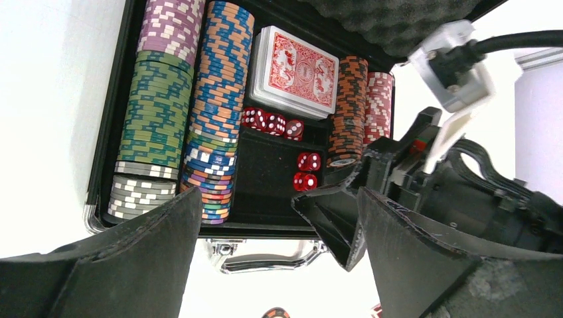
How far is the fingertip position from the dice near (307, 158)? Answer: 0.141 m
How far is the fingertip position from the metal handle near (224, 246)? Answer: 0.098 m
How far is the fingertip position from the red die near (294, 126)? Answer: 0.134 m
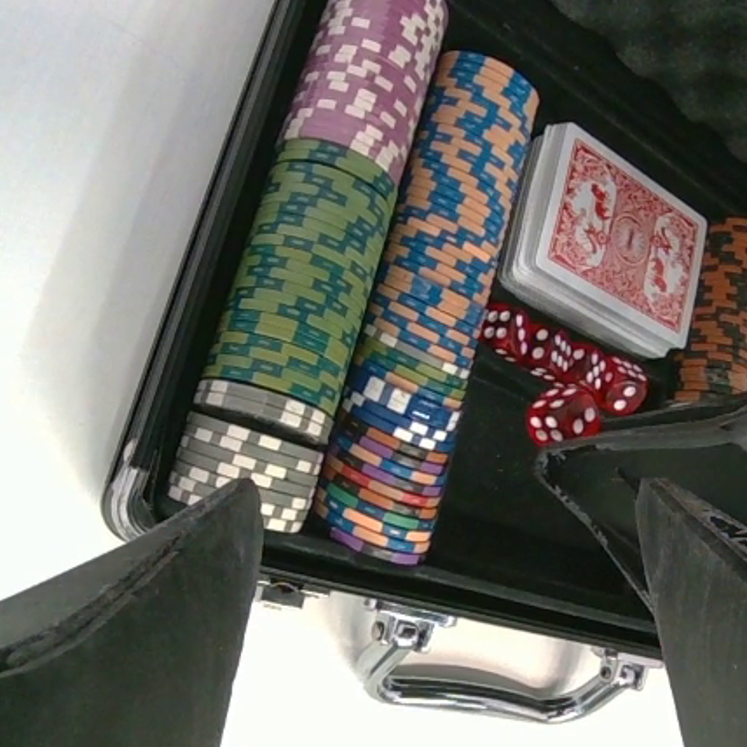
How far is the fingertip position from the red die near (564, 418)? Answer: 0.113 m
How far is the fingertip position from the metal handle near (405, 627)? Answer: 0.104 m
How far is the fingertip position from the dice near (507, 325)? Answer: 0.134 m
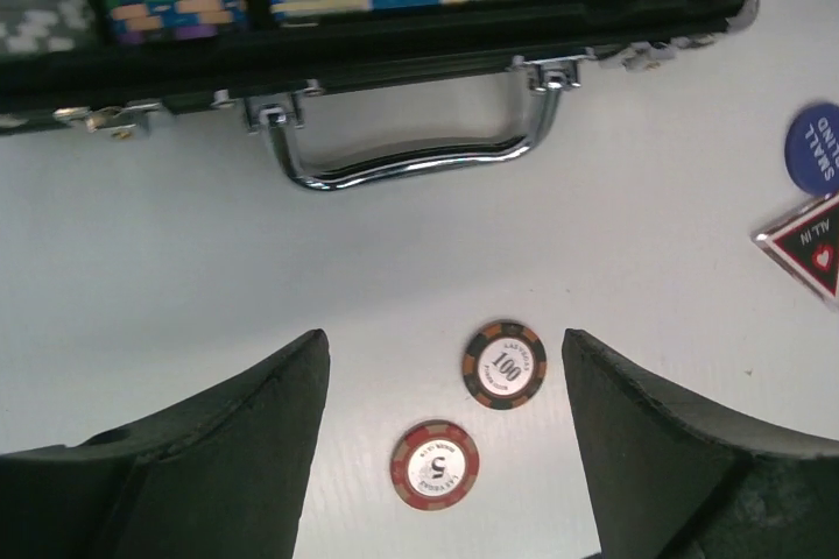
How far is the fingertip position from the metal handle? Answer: 0.110 m
